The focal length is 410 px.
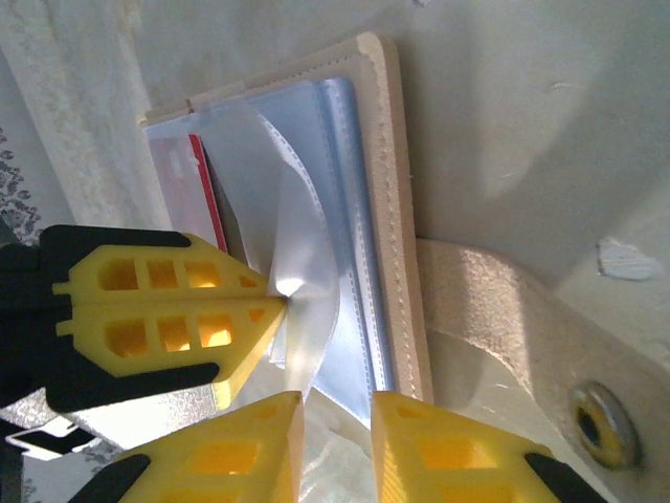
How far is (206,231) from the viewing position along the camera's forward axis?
170 millimetres

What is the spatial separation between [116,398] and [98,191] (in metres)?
0.33

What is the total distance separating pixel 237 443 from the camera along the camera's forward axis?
7.0 cm

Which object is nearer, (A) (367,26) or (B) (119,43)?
(A) (367,26)

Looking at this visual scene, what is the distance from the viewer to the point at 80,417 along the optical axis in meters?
0.10

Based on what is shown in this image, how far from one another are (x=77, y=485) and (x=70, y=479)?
1.5cm

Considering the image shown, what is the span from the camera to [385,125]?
0.274 feet

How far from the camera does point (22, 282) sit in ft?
0.33

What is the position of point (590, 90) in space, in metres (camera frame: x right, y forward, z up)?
(0.036, 0.057, 0.023)

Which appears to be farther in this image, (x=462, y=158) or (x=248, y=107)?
(x=248, y=107)

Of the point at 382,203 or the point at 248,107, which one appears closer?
the point at 382,203

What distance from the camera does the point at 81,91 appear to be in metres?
0.29

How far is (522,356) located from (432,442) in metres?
0.03

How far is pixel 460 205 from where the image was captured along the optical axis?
8.0 centimetres

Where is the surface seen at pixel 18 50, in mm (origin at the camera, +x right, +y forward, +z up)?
(-341, 439, 221)

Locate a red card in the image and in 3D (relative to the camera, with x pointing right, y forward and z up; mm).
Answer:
(201, 189), at (-52, 159, 26)

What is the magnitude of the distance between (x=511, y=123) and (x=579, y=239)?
0.02 m

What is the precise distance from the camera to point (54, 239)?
4.33 inches
